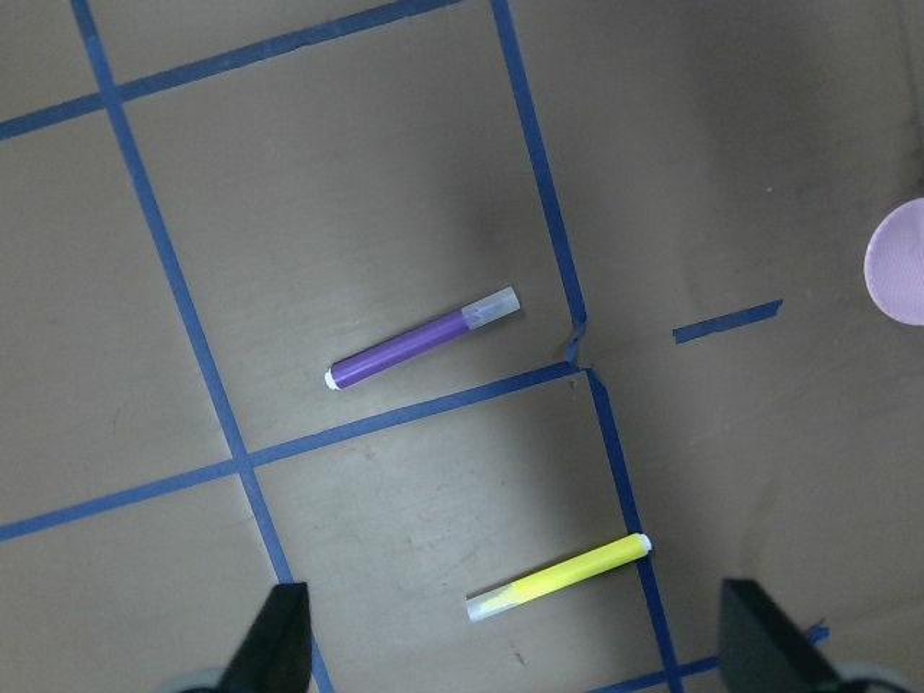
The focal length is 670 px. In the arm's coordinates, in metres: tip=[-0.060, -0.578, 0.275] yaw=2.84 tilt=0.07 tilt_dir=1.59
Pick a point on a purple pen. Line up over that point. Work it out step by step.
Purple pen: pixel (354, 368)
Spot straight below the gripper: (475, 364)
Gap right in the picture ≈ -0.077 m
Gap up in the picture ≈ -0.001 m
Picture right, in the arm's axes = (cos(yaw), sin(yaw)) = (cos(2.84), sin(2.84)) = (-0.955, 0.297)
Picture up, in the arm's axes = (-sin(yaw), cos(yaw)) = (-0.297, -0.955)
Move = gap right × picture right + gap up × picture up = -0.077 × (-0.955, 0.297) + (-0.001) × (-0.297, -0.955) = (0.074, -0.022) m
Goal = tip + move = (-0.060, -0.578) + (0.074, -0.022) = (0.014, -0.600) m
Distance to move = √(0.074² + (-0.022)²) = 0.077 m
Lined up before moving (within 0.02 m)? 0.077 ≥ 0.02, so no
